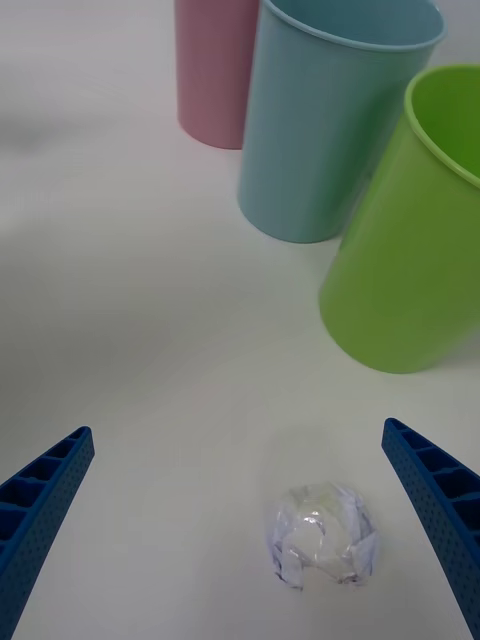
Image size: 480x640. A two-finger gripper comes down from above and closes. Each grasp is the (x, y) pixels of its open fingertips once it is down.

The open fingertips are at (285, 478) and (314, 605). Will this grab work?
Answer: Yes

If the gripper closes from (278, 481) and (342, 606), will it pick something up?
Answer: Yes

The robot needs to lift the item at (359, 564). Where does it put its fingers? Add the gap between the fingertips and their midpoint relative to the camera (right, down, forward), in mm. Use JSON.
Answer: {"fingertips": [[303, 471], [335, 606]], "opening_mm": 87, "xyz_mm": [59, 152, 280]}

